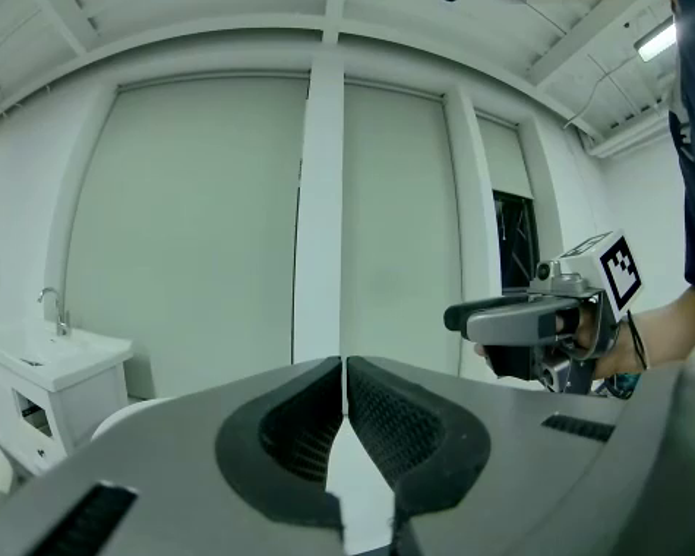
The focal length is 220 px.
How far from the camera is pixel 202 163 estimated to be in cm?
98.2

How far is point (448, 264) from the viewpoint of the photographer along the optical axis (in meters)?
1.223

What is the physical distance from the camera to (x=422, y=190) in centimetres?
121.0

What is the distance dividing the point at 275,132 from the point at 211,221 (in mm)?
627

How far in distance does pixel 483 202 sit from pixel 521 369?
3.969 feet

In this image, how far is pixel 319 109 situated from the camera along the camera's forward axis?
0.985 meters

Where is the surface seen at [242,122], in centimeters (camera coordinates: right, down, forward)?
(-62.3, -90.6, 102.4)

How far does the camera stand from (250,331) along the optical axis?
1026 mm

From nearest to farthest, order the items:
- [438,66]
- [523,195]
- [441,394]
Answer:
[441,394] < [438,66] < [523,195]

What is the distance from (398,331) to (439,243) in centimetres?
55.0

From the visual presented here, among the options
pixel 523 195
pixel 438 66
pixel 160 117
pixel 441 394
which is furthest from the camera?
pixel 523 195

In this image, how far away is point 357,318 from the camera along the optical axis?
3.630ft

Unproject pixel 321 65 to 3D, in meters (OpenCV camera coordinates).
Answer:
(-0.156, -1.310, 0.990)

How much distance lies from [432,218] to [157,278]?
5.111 feet

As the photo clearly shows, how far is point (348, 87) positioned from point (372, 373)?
5.502 feet

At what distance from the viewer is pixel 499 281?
110.8cm

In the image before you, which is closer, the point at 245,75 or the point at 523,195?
the point at 245,75

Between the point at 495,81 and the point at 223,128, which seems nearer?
the point at 223,128

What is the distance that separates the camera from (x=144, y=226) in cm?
91.7

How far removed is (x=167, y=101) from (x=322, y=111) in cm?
109.7

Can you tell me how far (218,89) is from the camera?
3.244 feet

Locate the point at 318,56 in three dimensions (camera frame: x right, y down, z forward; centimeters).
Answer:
(-17.5, -137.7, 96.8)

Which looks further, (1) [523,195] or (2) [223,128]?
(1) [523,195]
